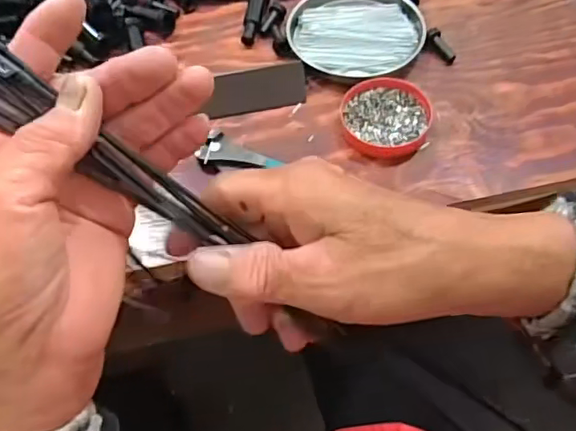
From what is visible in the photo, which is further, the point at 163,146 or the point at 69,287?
the point at 163,146

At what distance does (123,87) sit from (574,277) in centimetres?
19.4

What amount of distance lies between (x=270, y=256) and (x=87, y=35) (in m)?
0.434

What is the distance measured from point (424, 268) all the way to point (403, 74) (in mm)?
387

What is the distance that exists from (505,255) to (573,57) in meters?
0.437

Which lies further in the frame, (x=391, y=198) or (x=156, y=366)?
(x=156, y=366)

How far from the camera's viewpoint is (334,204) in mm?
215

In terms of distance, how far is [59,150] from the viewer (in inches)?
8.00

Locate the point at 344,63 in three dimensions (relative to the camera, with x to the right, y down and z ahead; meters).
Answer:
(0.056, -0.151, 0.556)

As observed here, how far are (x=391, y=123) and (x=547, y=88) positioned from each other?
161 mm

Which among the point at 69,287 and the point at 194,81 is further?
the point at 194,81

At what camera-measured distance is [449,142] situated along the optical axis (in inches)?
19.97

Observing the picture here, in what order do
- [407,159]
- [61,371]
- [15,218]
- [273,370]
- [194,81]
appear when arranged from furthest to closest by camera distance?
1. [273,370]
2. [407,159]
3. [194,81]
4. [61,371]
5. [15,218]

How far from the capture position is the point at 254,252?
0.227 meters

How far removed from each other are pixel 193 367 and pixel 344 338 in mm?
289

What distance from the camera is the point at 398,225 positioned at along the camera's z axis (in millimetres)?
211

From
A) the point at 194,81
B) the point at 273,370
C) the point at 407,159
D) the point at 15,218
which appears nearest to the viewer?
the point at 15,218

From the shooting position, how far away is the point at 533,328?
24.0 cm

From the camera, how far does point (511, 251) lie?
210mm

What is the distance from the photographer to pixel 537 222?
0.224 m

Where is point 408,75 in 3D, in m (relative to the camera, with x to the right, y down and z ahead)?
(0.118, -0.137, 0.548)

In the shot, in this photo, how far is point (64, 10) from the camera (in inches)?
9.03

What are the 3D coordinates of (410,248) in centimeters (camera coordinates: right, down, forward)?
(4.5, 1.2, 20.5)
